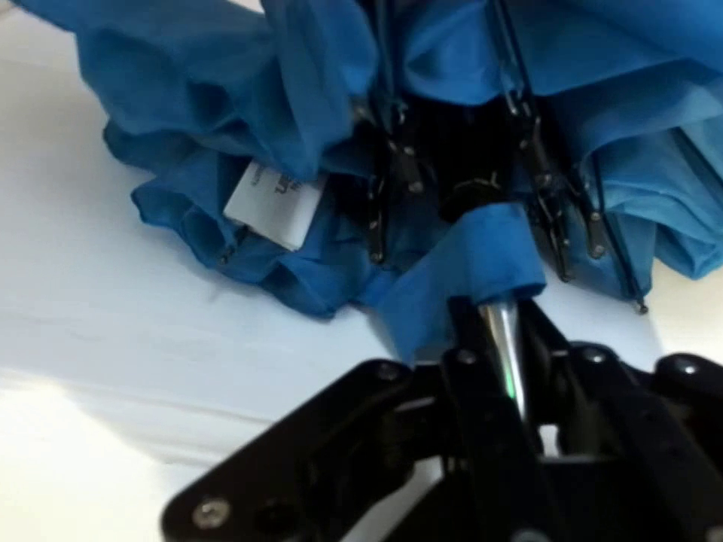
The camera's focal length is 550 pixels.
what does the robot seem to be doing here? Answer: gripping an umbrella by its shaft
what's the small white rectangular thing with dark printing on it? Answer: a fabric label or tag
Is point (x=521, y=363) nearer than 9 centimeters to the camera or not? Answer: no
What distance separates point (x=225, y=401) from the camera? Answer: 17.8 centimeters
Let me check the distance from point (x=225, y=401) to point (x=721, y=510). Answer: 14.1 centimeters
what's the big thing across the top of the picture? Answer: a blue umbrella
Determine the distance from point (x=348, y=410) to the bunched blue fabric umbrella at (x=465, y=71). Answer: 9.1 centimeters
